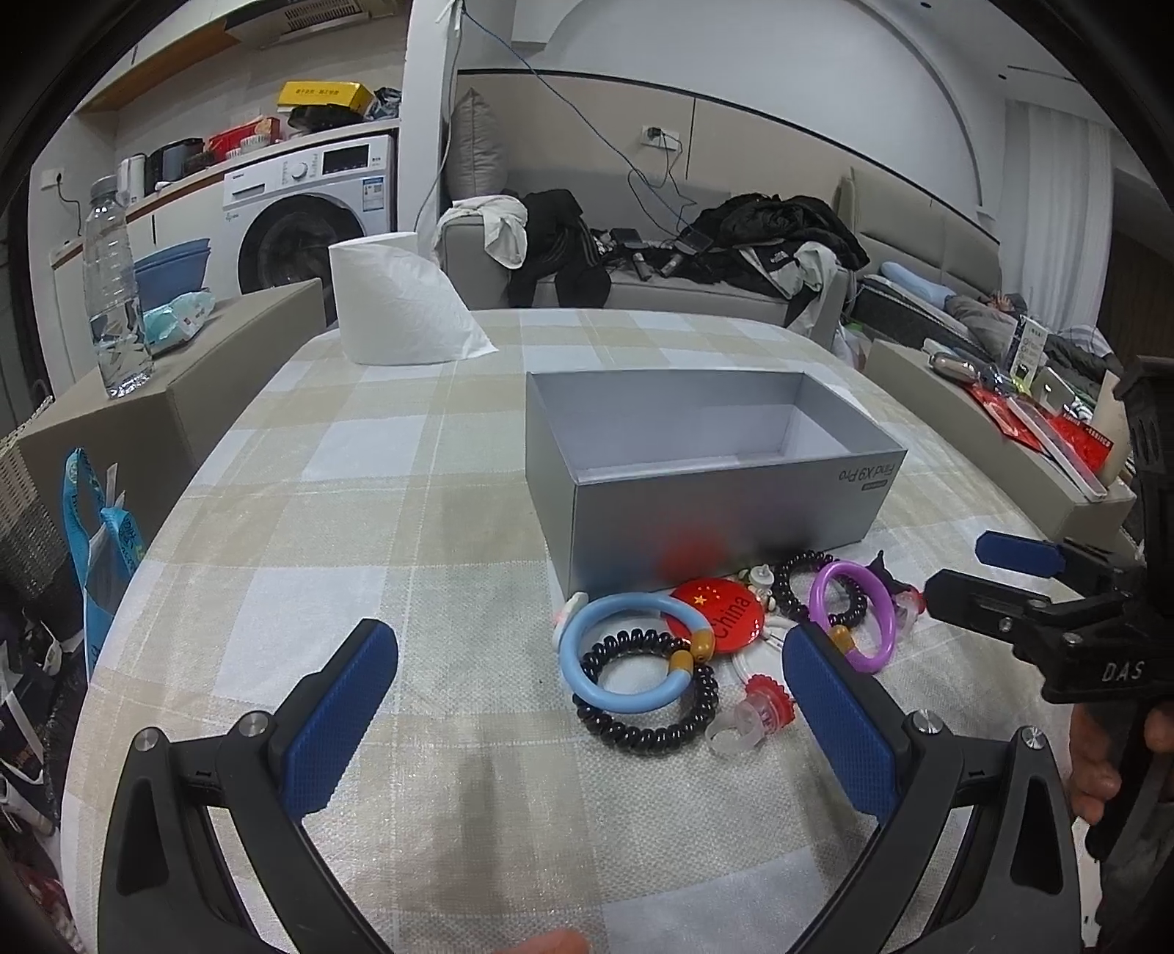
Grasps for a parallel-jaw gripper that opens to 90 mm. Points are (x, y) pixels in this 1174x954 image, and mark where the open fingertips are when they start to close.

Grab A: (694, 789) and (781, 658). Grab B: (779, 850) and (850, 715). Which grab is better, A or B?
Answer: A

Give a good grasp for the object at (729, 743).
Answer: [[703, 699], [809, 742]]

